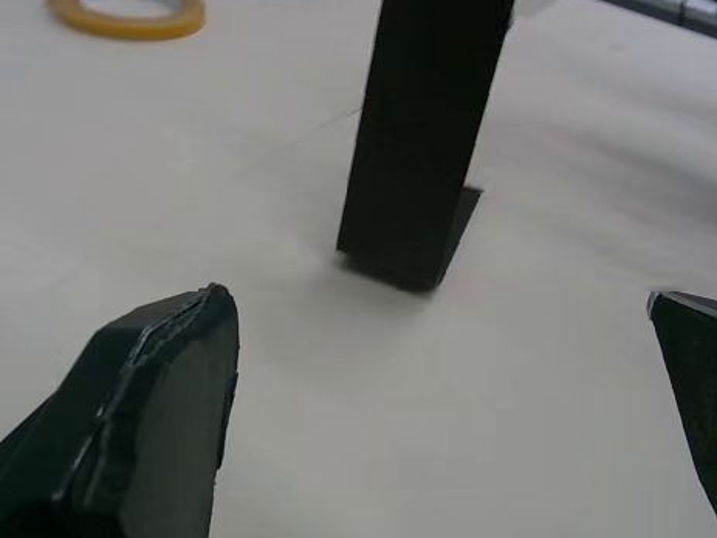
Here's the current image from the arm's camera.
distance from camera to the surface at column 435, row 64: 9 inches
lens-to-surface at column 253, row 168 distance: 14 inches
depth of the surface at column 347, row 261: 12 inches
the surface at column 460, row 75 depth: 9 inches
